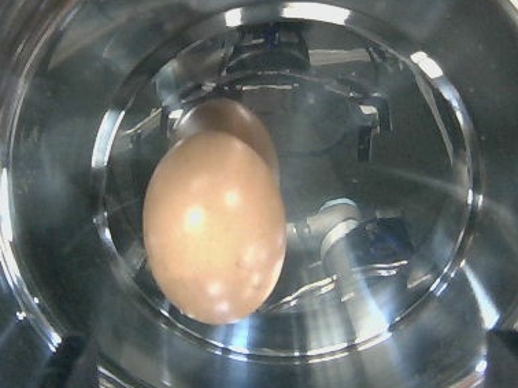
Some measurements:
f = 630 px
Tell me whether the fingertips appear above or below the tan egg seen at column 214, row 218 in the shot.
below
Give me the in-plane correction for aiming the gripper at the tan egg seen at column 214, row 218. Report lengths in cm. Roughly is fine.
left 2 and up 3
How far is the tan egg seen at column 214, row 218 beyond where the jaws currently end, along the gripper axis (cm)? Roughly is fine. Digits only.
2
